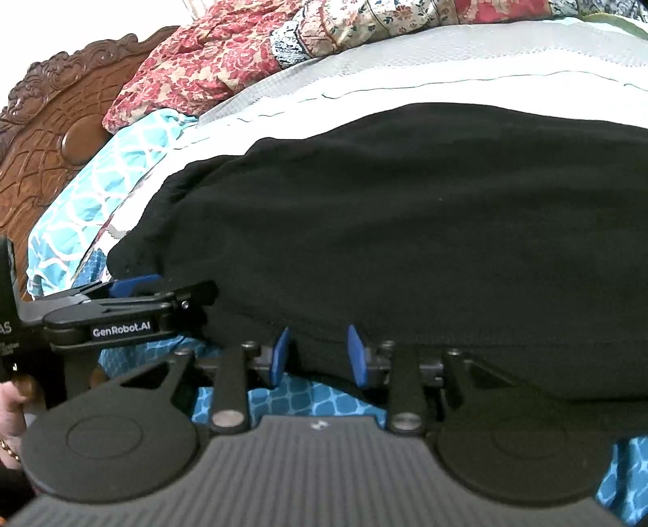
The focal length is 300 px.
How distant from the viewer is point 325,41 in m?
0.542

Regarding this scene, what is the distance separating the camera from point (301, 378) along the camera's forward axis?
0.134 meters

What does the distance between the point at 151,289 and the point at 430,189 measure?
0.240m

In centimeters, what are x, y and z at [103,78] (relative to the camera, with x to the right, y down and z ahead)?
(-80.3, -68.2, 77.0)

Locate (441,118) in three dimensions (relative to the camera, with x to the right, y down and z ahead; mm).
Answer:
(101, -114, 213)

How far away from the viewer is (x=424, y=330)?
136 mm

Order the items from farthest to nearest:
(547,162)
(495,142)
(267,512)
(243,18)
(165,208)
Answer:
(243,18) > (165,208) > (495,142) > (547,162) > (267,512)

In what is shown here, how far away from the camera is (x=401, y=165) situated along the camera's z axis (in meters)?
0.201

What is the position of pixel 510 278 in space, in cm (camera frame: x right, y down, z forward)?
(9.4, 0.9, 12.6)

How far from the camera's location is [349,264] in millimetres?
177

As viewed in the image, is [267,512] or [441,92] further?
[441,92]

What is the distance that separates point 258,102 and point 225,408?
0.620 metres

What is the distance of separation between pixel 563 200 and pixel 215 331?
0.216 metres

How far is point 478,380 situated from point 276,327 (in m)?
0.109

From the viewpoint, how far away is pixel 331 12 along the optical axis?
500 millimetres

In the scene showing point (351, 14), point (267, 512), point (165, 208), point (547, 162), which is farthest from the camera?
point (351, 14)

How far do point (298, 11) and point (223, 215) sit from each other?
0.840 meters

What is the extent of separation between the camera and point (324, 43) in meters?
0.548

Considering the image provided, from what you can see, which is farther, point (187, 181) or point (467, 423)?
point (187, 181)

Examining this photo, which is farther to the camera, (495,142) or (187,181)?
(187,181)

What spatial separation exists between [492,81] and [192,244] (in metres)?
0.376

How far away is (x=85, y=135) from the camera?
2.468 ft

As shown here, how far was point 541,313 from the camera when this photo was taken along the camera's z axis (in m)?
0.110
